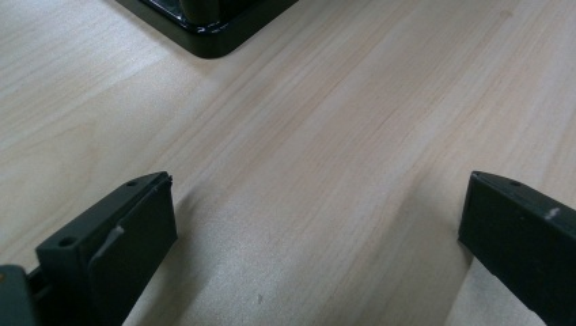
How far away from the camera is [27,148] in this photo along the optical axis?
0.366 feet

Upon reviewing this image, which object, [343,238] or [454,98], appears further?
[454,98]

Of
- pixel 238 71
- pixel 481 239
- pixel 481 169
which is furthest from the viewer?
pixel 238 71

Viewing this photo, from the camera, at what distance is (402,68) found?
0.13 m

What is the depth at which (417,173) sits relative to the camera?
10.7cm

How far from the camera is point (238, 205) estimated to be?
101 millimetres

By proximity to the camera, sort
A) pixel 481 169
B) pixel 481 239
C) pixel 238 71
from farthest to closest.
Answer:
1. pixel 238 71
2. pixel 481 169
3. pixel 481 239

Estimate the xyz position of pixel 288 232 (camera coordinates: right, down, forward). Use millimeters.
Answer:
(1, 23, 97)

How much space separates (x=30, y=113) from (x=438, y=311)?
0.543 ft

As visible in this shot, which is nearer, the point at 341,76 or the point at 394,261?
the point at 394,261

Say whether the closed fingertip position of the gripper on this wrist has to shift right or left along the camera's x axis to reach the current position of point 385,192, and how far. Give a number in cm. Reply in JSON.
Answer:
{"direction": "right", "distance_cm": 2.4}

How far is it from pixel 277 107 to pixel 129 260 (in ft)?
0.25

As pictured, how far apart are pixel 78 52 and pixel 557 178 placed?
0.669 feet

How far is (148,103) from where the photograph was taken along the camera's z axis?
121 millimetres

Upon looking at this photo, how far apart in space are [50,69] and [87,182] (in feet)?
0.21

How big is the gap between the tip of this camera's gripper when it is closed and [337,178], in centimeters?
1.0

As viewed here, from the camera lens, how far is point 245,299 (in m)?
0.09

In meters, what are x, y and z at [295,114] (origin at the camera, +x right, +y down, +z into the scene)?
(0.003, -0.019, 0.118)

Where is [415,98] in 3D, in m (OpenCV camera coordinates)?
(0.053, -0.027, 0.122)

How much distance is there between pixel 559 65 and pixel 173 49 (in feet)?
0.57

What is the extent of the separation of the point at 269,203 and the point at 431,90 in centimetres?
8.4

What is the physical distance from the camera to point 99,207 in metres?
0.06

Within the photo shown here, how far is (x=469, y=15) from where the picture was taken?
146 mm

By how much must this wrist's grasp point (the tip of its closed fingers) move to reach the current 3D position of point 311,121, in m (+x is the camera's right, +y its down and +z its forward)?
(-0.001, -0.023, 0.004)

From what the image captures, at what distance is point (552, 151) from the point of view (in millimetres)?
111

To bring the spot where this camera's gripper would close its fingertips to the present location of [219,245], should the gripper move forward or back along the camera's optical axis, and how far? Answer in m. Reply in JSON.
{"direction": "back", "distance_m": 0.017}

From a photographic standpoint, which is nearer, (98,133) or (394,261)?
(394,261)
